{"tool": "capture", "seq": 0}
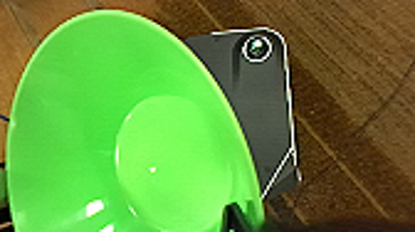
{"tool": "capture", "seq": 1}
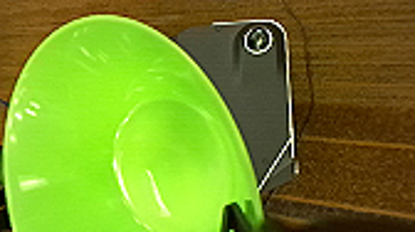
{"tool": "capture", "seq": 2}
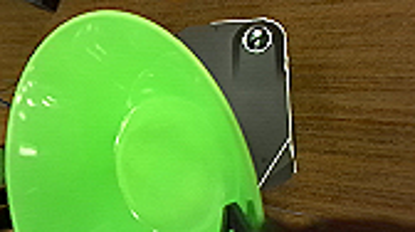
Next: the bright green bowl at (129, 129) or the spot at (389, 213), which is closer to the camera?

the bright green bowl at (129, 129)

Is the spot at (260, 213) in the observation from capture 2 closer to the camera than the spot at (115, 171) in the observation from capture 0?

yes

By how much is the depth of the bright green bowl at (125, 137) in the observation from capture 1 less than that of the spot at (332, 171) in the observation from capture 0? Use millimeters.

467 millimeters

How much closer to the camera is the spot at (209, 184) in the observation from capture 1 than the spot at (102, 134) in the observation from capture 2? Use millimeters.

32 millimeters

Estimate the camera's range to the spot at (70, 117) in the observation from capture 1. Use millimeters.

170 millimeters

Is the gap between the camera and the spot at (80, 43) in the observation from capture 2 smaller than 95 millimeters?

no

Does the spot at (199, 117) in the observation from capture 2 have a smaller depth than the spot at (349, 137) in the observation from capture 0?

yes

